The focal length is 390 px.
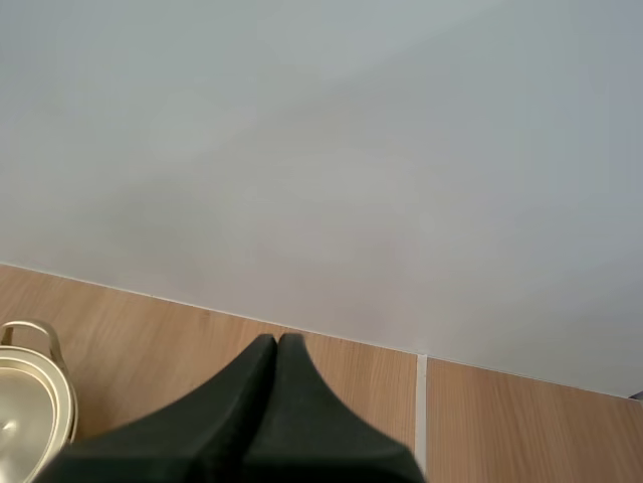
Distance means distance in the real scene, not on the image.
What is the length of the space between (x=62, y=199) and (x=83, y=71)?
0.547 feet

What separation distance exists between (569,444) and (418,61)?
17.60 inches

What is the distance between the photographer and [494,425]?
43.7cm

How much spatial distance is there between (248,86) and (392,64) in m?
0.091

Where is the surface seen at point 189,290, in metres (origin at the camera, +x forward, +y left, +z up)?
(0.470, 0.163, -0.054)

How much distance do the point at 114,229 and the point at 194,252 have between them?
0.086 meters

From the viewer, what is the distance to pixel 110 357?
0.445 metres

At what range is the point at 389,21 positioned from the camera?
0.669ft

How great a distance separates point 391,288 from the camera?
15.32 inches

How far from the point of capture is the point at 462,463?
40.9cm

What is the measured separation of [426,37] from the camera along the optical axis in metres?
0.207

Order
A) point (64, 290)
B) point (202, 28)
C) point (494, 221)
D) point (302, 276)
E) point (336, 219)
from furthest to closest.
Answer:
point (64, 290) > point (302, 276) > point (336, 219) > point (494, 221) > point (202, 28)

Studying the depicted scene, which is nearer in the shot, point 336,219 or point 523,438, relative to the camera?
point 336,219

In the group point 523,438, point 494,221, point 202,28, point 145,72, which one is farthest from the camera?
point 523,438

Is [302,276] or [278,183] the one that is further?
[302,276]

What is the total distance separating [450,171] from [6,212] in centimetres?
45.2

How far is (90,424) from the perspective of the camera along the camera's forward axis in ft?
1.310

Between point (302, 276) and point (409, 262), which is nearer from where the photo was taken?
point (409, 262)

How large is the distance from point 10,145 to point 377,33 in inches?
12.69

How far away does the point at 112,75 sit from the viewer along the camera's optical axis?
10.20 inches

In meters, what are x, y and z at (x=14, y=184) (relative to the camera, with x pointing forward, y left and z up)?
(0.373, 0.299, 0.059)

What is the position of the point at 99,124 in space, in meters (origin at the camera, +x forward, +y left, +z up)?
(0.294, 0.171, 0.092)

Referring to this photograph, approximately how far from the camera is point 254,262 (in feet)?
1.308
